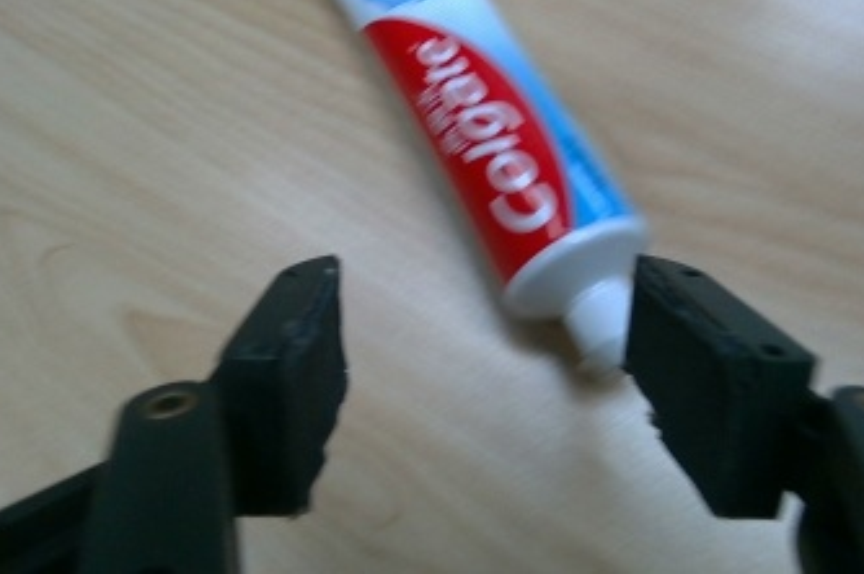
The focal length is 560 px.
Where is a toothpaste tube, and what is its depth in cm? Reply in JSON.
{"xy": [560, 228], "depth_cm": 12.6}
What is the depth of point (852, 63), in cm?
17.8
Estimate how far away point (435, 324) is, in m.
0.160
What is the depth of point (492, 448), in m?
0.144
